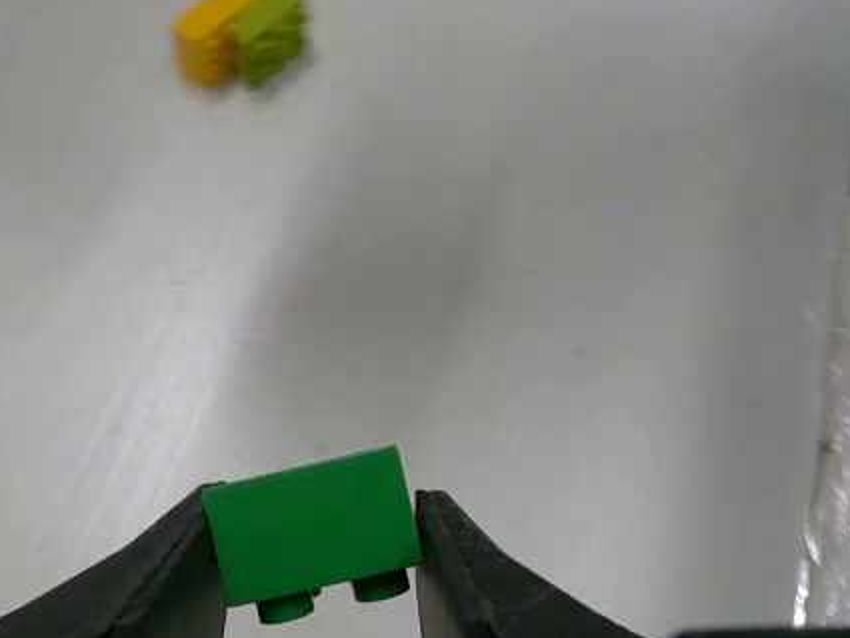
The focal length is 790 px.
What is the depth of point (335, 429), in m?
0.347
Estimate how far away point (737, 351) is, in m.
0.373
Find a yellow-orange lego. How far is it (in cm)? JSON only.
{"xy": [207, 43], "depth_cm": 39.6}
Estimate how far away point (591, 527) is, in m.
0.336
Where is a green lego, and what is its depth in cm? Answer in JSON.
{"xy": [303, 529], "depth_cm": 12.7}
